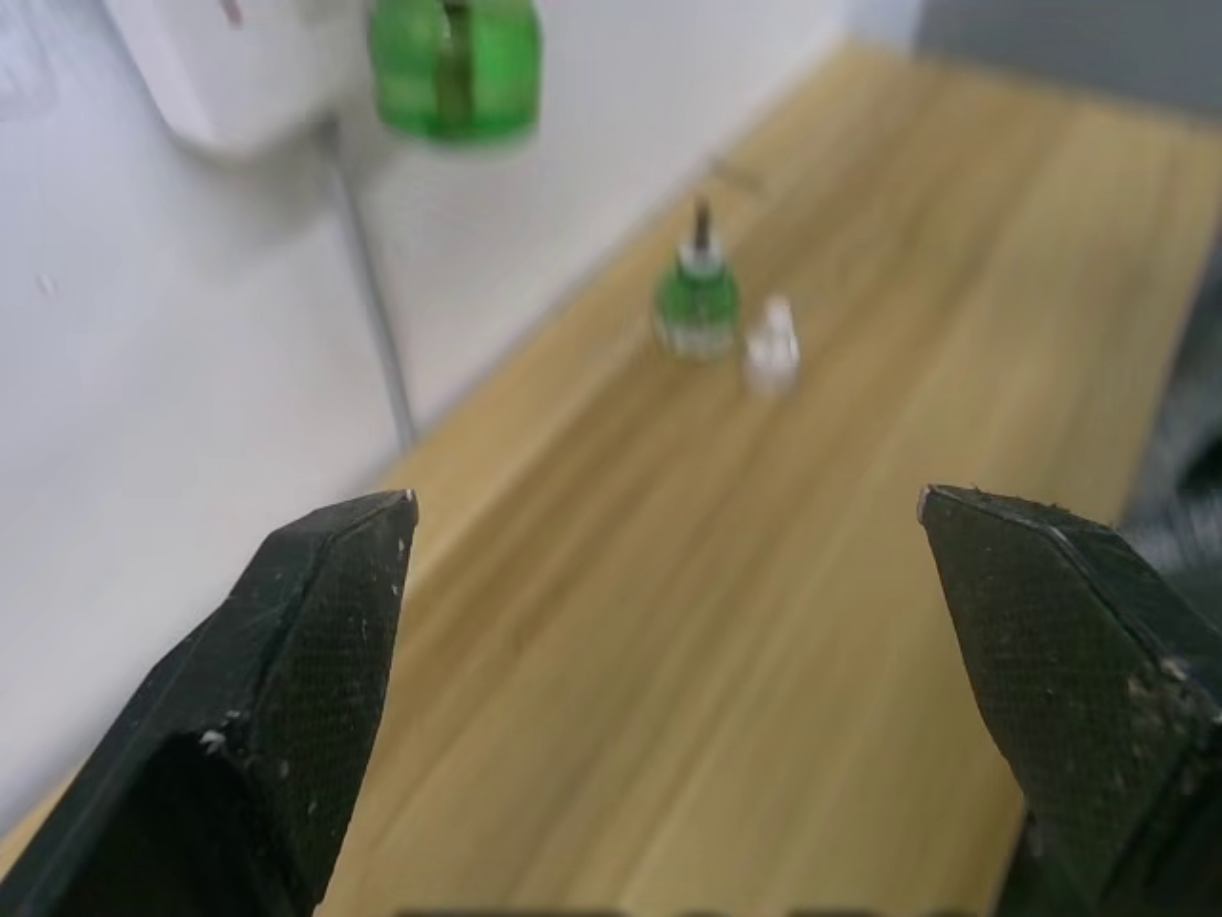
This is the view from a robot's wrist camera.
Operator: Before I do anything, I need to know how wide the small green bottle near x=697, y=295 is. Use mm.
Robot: 39
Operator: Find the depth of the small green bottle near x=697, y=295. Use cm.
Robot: 39.8
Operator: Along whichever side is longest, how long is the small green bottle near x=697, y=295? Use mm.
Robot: 73
